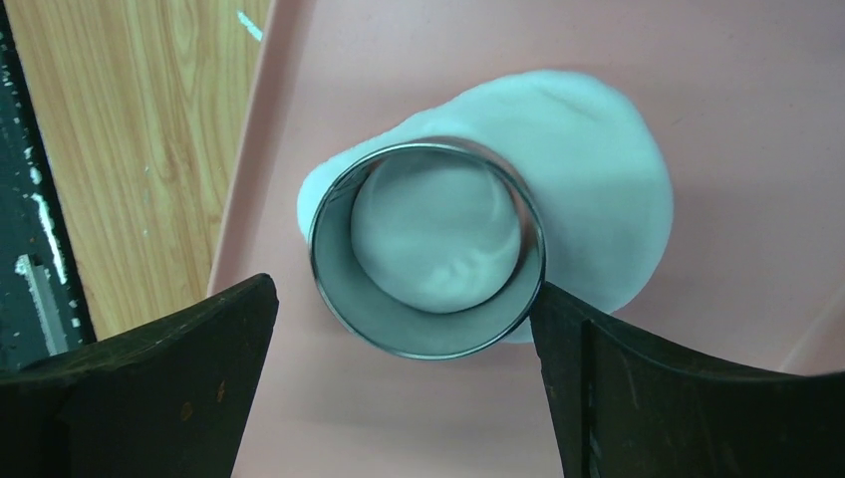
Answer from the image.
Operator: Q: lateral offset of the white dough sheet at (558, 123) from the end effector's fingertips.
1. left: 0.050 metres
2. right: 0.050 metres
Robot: 2. right: 0.050 metres
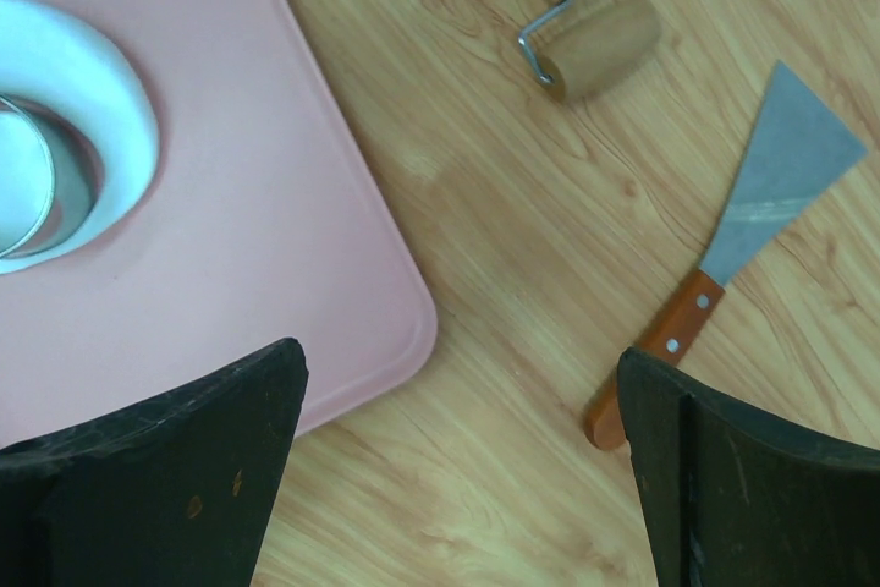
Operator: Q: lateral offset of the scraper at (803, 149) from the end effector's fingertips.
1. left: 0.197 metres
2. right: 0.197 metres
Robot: 2. right: 0.197 metres
